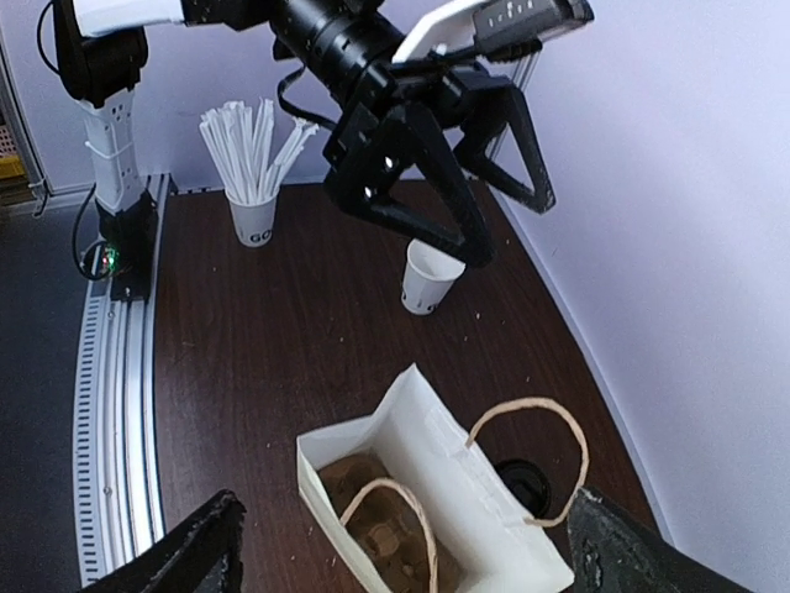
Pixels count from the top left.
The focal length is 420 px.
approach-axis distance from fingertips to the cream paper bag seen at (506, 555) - 13 cm
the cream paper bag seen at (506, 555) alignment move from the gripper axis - right by 9 cm, down by 24 cm
